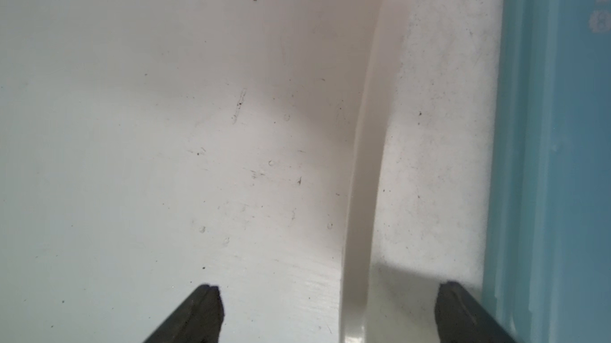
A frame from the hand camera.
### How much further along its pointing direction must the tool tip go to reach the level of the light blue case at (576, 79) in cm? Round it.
7 centimetres

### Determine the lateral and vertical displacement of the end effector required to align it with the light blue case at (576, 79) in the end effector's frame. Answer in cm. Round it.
11 centimetres to the right, then 5 centimetres up

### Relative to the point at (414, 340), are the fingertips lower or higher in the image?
higher

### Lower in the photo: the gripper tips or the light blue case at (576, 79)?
the gripper tips

